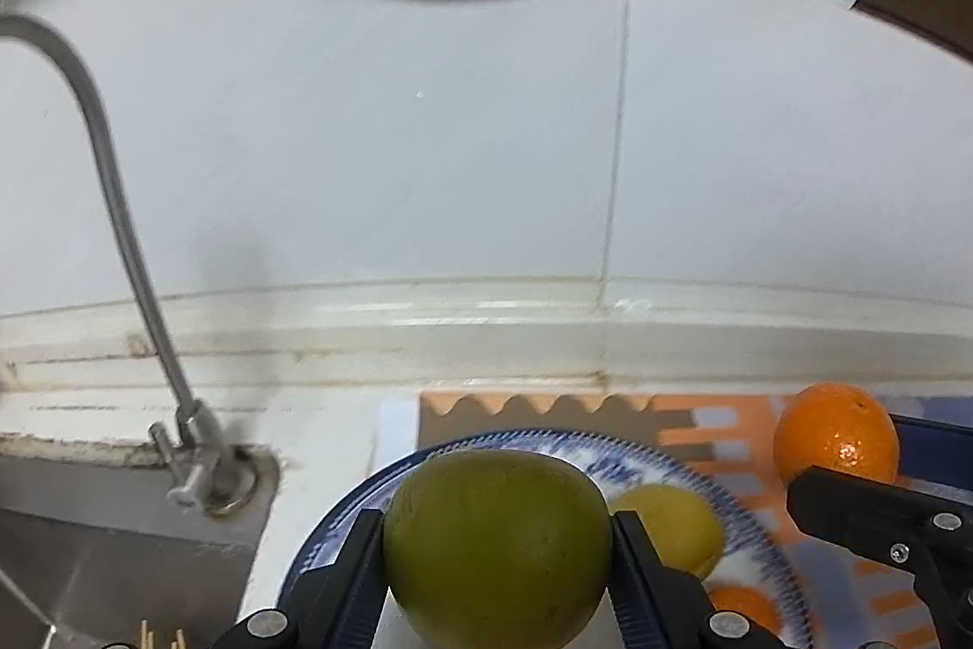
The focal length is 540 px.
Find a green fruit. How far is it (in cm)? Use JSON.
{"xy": [495, 547], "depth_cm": 9.2}
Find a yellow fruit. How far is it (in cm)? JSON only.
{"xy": [680, 524], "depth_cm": 18.8}
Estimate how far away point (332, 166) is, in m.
0.26
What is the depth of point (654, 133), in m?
0.25
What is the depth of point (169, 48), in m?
0.20
